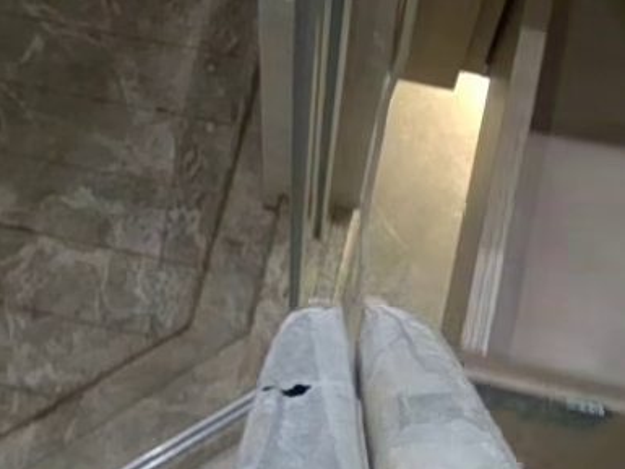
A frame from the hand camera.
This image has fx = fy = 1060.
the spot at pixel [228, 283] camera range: 99.0cm.
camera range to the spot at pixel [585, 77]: 84.7cm.
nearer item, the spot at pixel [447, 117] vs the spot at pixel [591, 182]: The spot at pixel [591, 182].
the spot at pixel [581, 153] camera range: 82.4cm.
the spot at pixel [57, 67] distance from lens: 106.1cm.
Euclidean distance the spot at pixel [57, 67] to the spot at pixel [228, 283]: 27.8cm.
